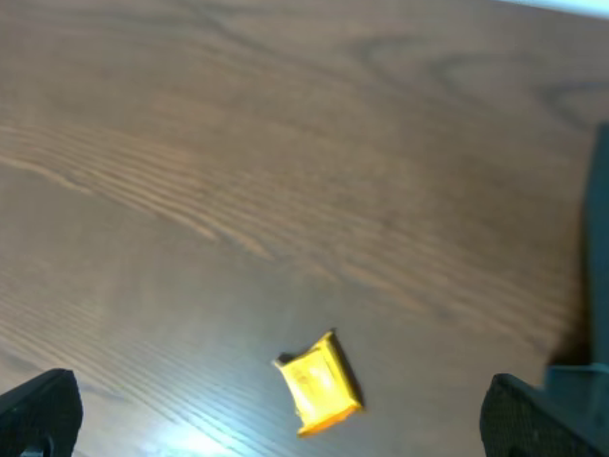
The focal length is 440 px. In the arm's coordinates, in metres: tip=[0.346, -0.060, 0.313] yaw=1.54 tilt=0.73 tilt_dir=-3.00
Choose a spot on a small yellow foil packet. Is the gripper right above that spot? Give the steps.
Small yellow foil packet: at (315, 375)
Going straight down, the gripper lands at: (326, 365)
Error right in the image ~ -0.009 m
Error up in the image ~ -0.008 m
Image right, in the arm's axes = (cos(yaw), sin(yaw)) = (cos(1.54), sin(1.54)) = (0.031, 1.000)
Image up, in the arm's axes = (-sin(yaw), cos(yaw)) = (-1.000, 0.031)
Move = error right * image right + error up * image up = -0.009 * (0.031, 1.000) + (-0.008) * (-1.000, 0.031) = (0.008, -0.009) m
New position = tip + move = (0.346, -0.060) + (0.008, -0.009) = (0.354, -0.069) m
Distance to move = sqrt(0.008**2 + (-0.009)**2) = 0.012 m
Lined up (within 0.02 m)? 0.012 < 0.02, so yes
